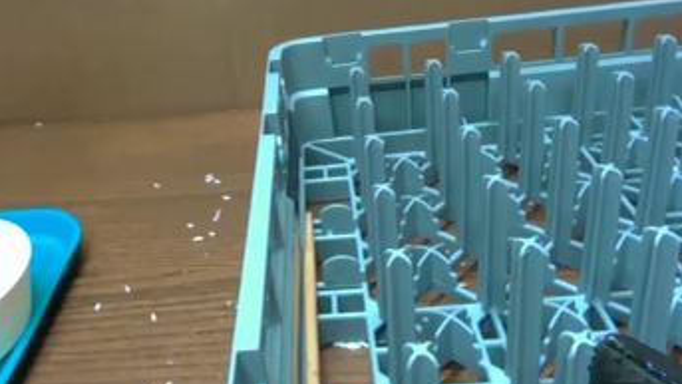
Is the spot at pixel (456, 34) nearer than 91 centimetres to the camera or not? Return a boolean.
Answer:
true
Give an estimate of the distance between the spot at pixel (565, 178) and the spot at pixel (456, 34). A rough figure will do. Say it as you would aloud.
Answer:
fifteen centimetres
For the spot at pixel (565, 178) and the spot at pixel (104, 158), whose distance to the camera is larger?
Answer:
the spot at pixel (104, 158)
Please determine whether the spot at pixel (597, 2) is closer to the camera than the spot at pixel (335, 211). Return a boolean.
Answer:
false
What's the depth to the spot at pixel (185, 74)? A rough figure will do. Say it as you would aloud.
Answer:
sixty-two centimetres
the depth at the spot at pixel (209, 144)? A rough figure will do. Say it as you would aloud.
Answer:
fifty-seven centimetres
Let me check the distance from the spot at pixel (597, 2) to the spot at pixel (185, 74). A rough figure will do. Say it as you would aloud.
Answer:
thirty-eight centimetres
